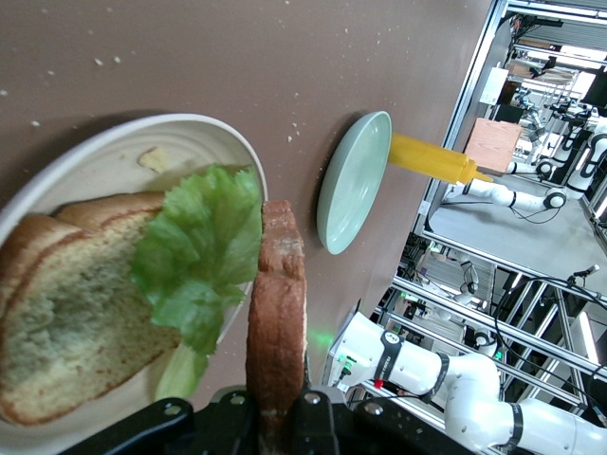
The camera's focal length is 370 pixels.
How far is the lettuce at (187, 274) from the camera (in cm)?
20.4
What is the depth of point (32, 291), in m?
0.142
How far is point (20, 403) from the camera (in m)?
0.155
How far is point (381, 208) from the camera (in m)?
0.816
